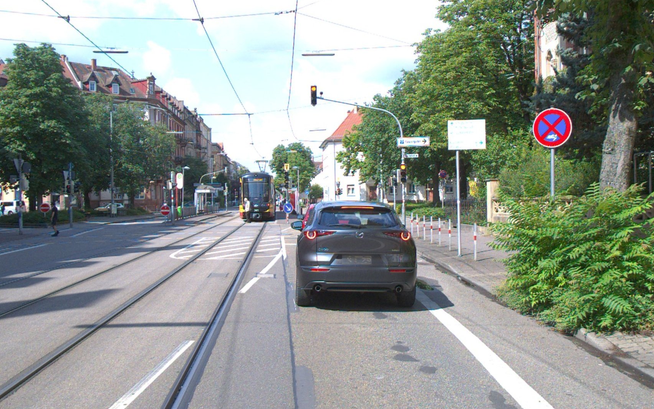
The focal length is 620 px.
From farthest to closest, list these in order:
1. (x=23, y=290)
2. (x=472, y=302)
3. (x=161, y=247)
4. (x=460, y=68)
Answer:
(x=460, y=68) → (x=161, y=247) → (x=23, y=290) → (x=472, y=302)

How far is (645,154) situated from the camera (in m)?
16.4

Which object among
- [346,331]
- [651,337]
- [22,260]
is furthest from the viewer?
[22,260]

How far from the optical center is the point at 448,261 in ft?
51.3

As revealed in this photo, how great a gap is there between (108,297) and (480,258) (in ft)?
30.1

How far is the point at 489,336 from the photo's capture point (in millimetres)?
7354

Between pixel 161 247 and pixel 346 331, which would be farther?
pixel 161 247

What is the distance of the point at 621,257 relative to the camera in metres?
7.82

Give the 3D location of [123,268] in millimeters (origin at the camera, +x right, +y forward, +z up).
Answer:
(-4756, 14497, -1417)

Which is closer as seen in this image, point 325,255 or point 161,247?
point 325,255

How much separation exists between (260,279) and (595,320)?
6.58 metres

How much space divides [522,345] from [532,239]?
266 cm

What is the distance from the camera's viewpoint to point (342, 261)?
8.36m

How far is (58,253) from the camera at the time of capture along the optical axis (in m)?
20.8

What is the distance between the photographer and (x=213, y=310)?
8.77 m

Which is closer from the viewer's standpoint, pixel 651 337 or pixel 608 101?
pixel 651 337

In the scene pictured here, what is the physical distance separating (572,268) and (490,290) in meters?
3.08

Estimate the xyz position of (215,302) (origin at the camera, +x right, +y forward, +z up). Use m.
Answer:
(-1.67, 9.30, -1.39)

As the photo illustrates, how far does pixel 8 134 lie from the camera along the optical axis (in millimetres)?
46797

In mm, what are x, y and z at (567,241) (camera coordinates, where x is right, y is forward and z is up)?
(3360, 8662, -487)

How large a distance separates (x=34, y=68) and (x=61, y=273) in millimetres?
39001

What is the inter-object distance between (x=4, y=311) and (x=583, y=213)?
8.54 meters

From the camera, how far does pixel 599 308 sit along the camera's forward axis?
7.55 meters
